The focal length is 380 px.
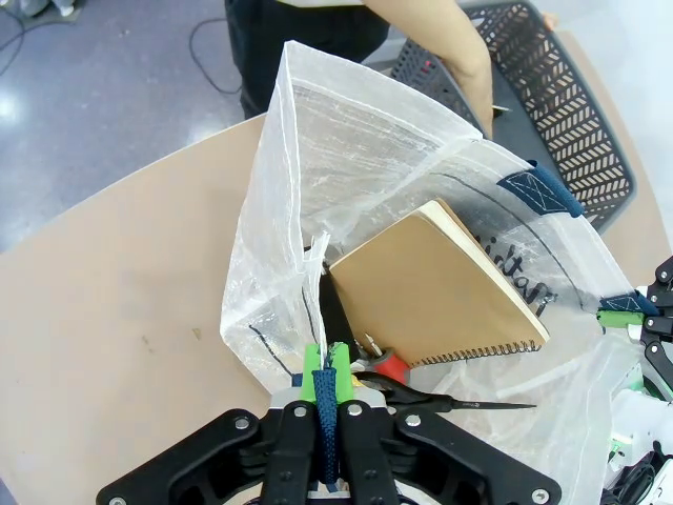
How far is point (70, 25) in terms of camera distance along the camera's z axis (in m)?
1.185

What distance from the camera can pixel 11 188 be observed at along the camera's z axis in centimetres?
110.3

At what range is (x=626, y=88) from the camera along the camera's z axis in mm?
866

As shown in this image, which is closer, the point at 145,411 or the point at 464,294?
the point at 464,294

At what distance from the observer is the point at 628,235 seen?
530mm

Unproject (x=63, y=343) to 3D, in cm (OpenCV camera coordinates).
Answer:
(-30.3, 9.5, 34.1)

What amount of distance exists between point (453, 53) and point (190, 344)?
389 millimetres

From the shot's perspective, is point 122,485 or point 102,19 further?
point 102,19

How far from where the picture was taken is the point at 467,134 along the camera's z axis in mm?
184

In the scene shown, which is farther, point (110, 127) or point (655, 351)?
point (110, 127)

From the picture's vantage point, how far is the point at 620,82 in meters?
0.875

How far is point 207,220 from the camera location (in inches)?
15.33

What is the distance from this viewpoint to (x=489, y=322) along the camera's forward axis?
0.774 ft

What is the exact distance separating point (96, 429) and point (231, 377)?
17.8cm

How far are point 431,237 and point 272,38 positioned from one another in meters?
0.364

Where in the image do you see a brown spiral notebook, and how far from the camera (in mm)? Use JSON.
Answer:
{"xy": [442, 289], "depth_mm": 239}

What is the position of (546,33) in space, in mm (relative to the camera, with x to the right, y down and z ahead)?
(266, -285, 372)

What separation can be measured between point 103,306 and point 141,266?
2.47 inches
